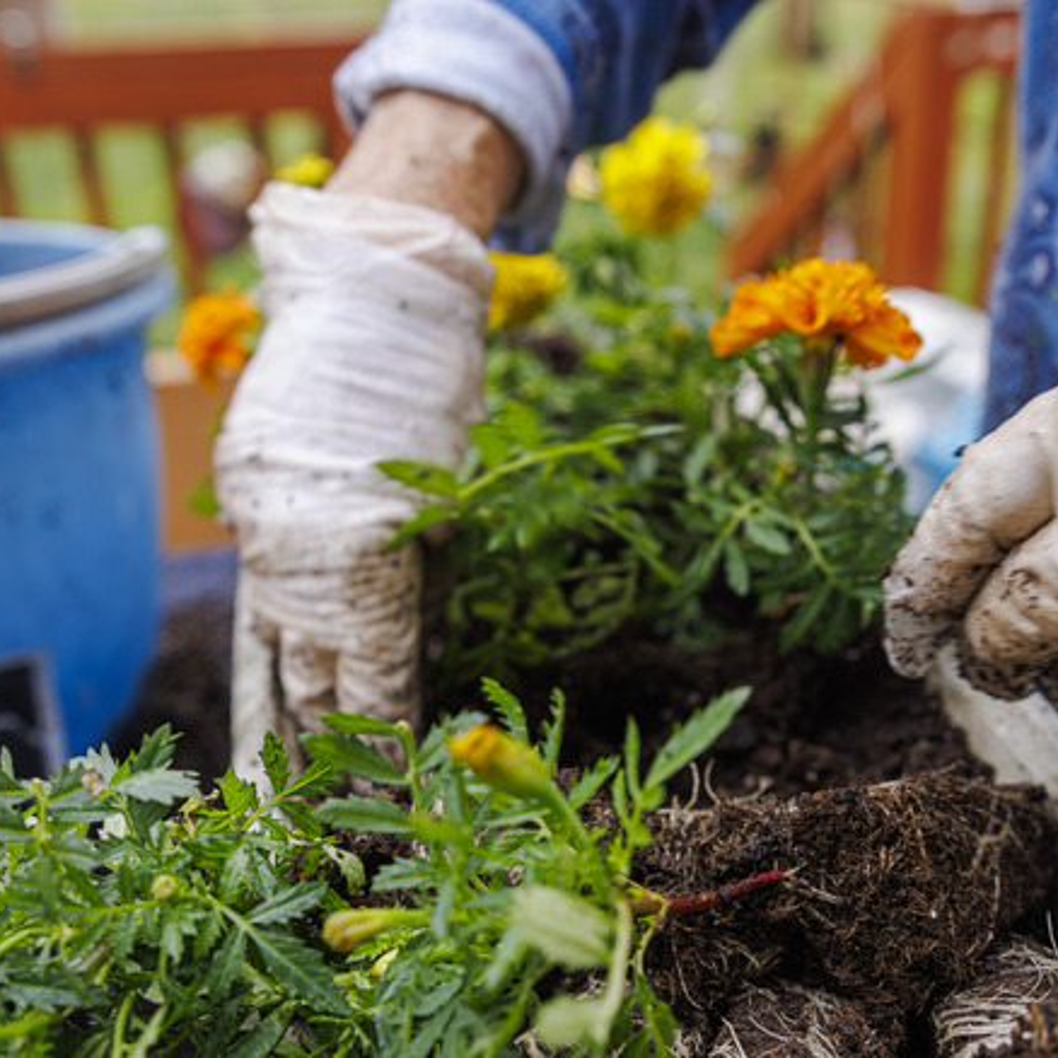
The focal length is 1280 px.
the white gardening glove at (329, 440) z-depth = 41 cm
